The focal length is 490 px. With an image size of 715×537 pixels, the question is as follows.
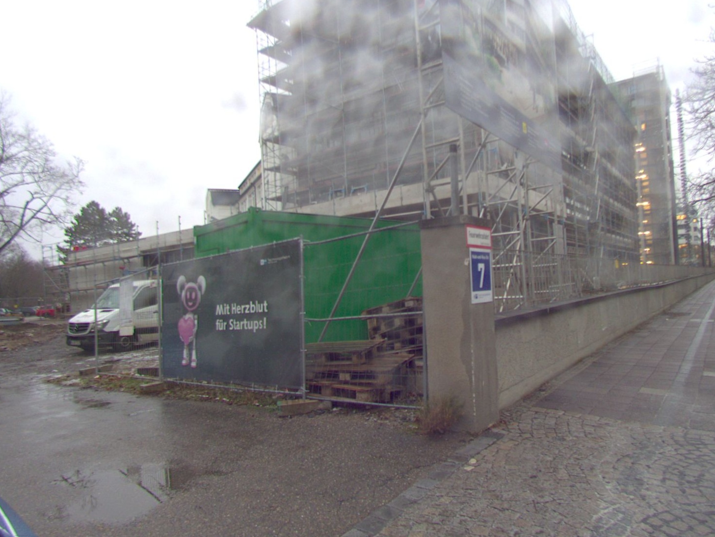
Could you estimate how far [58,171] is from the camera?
26038 millimetres

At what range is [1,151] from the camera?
27.1 meters

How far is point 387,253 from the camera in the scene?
10125 millimetres

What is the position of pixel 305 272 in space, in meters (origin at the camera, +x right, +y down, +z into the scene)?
(-0.61, 0.05, 5.86)

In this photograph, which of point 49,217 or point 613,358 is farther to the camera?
point 49,217

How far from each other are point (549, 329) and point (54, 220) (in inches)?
1053

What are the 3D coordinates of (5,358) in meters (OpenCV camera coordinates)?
(-10.86, 2.71, 15.96)

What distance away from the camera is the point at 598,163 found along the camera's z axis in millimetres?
45428

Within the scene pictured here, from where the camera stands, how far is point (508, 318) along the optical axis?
506cm

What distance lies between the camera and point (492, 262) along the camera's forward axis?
15.1 ft

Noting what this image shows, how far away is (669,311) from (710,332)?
6.97 meters

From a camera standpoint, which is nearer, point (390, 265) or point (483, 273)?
point (483, 273)

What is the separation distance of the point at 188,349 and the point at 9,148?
2482 cm

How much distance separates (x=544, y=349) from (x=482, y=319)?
2.19m

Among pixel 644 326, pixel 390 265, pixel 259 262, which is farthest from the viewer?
pixel 644 326

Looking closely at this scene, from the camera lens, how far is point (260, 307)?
6.35 metres

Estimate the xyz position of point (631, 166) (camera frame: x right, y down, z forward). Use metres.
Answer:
(37.72, -13.56, 65.03)

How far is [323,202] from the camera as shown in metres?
30.8

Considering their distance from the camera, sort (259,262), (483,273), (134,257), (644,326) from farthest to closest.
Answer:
(134,257) → (644,326) → (259,262) → (483,273)

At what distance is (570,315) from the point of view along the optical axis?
7095 millimetres

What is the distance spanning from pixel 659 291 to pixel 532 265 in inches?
483

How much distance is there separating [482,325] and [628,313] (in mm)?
8306

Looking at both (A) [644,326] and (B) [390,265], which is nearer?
(B) [390,265]
